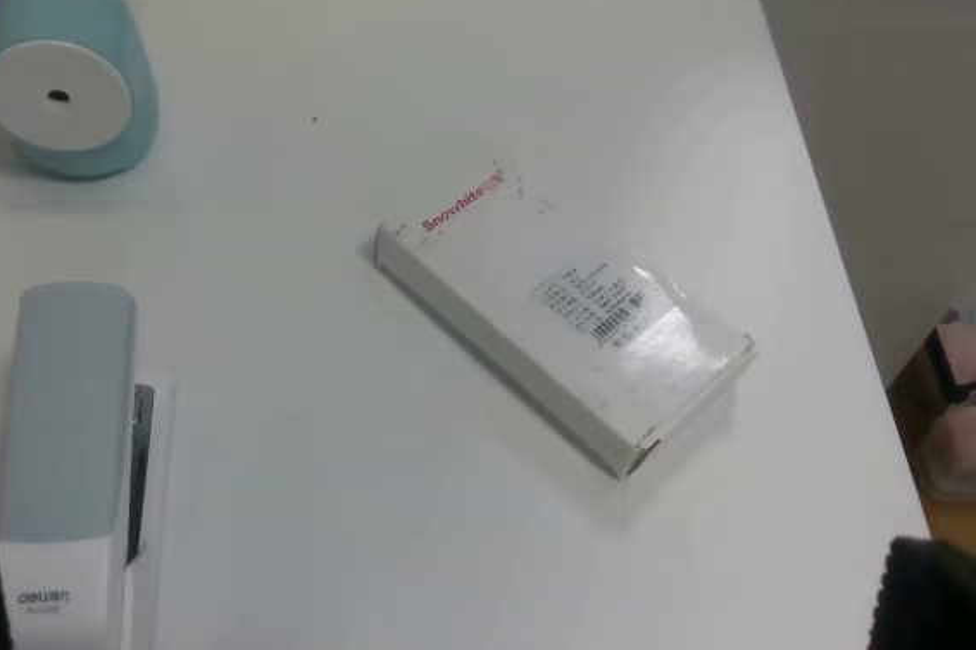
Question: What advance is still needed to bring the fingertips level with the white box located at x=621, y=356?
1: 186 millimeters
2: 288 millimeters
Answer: 2

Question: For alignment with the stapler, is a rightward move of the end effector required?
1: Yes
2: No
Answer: 2

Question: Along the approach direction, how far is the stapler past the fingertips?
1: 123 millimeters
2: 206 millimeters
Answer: 2

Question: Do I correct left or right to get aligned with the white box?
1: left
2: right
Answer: 2

